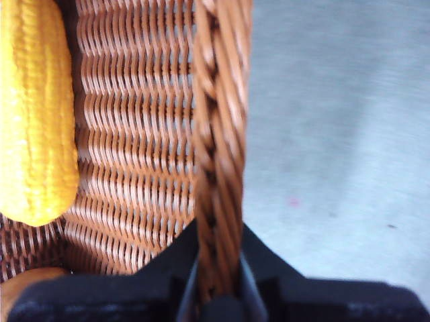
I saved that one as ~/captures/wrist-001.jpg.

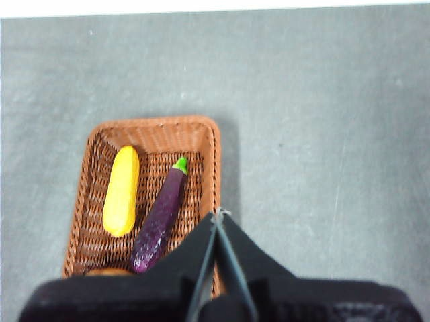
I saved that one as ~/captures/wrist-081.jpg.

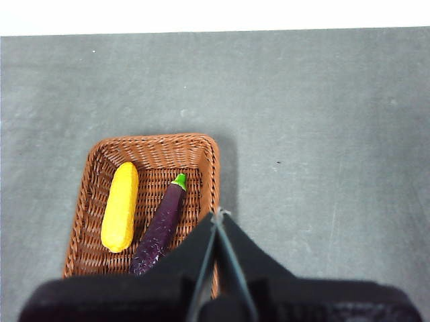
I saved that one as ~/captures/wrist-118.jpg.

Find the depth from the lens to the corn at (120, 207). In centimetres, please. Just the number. 41
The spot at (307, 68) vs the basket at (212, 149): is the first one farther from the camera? yes
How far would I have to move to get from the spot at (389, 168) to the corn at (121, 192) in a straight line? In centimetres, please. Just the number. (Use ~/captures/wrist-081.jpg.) 38
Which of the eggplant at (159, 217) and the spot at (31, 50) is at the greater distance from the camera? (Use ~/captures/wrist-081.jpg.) spot at (31, 50)
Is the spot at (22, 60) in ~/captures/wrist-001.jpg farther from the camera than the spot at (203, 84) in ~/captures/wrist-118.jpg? no
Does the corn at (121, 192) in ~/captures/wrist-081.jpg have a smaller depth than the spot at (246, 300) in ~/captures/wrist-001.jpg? no
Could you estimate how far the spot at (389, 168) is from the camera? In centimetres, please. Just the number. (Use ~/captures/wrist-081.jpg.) 44
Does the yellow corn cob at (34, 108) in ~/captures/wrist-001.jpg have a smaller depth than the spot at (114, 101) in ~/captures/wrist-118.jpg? yes
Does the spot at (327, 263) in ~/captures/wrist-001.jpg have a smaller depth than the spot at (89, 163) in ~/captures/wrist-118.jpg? yes
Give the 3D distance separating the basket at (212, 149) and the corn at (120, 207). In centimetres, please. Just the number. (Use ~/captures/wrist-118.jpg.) 15
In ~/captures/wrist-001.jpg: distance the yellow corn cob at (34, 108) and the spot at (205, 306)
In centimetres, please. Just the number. 17
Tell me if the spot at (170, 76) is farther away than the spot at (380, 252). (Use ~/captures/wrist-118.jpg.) yes
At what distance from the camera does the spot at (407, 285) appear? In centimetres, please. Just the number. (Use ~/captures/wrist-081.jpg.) 39
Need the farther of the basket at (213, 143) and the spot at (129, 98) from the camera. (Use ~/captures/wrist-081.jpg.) spot at (129, 98)
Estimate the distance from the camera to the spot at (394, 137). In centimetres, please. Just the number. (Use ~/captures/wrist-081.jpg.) 46
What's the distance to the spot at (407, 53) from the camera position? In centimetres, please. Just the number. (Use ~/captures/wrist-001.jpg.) 26
